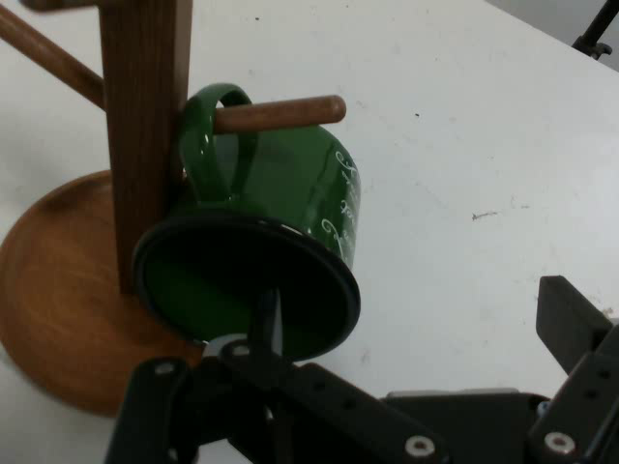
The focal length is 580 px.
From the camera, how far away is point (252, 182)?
0.712ft

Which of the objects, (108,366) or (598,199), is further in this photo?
(598,199)

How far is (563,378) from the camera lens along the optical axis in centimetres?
35.7

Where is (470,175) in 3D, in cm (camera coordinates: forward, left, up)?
(44.1, -12.1, 4.2)

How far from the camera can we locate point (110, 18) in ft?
0.57

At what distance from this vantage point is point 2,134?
0.36m

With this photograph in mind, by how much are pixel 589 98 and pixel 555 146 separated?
0.09m

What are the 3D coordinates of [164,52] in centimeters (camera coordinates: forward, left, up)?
(18.1, 4.5, 5.5)

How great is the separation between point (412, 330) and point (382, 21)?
30.5cm

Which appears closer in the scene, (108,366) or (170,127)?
(170,127)

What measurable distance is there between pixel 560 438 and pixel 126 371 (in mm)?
229

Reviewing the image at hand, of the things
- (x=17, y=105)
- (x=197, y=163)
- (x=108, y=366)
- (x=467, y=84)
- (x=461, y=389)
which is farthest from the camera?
(x=467, y=84)

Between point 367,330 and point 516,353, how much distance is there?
0.313ft

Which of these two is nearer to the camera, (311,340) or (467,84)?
(311,340)

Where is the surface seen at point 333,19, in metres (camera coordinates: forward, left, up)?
(0.513, -0.020, 0.185)

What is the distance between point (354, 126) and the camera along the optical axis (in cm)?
44.3

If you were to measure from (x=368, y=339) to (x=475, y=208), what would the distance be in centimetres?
14.3

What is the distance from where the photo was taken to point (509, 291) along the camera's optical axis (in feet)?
1.27

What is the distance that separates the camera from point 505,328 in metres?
0.37

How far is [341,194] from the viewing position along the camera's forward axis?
0.24 m

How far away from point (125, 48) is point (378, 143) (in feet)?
0.92

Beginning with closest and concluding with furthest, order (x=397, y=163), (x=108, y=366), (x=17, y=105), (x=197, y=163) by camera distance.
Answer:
(x=197, y=163)
(x=108, y=366)
(x=17, y=105)
(x=397, y=163)

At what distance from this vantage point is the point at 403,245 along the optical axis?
38.8 cm
